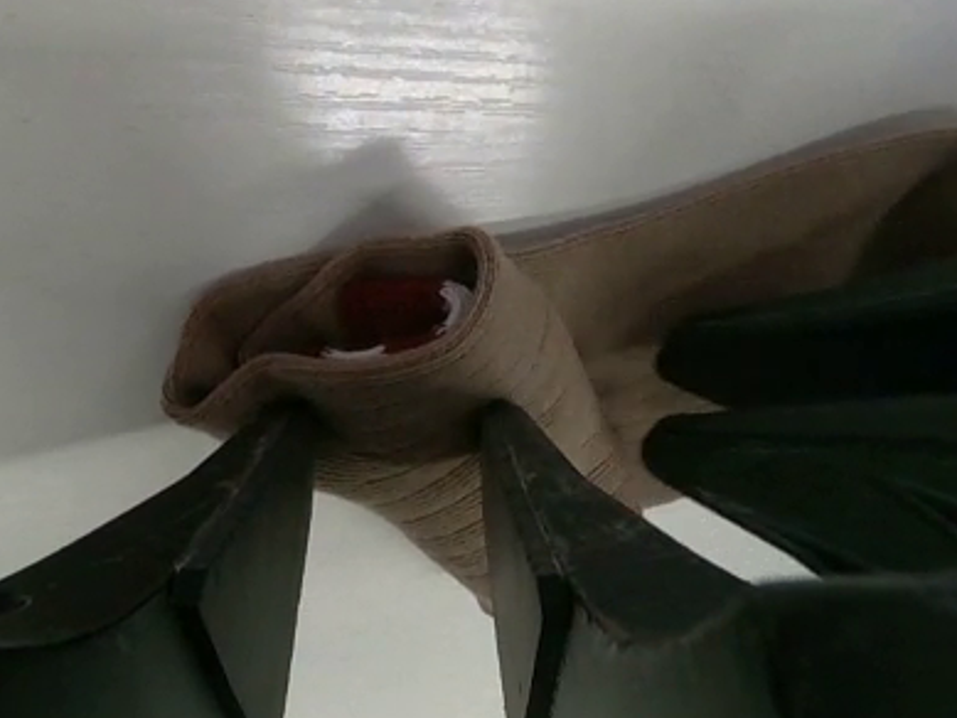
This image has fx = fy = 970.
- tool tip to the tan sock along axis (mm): 24
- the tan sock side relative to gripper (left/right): right
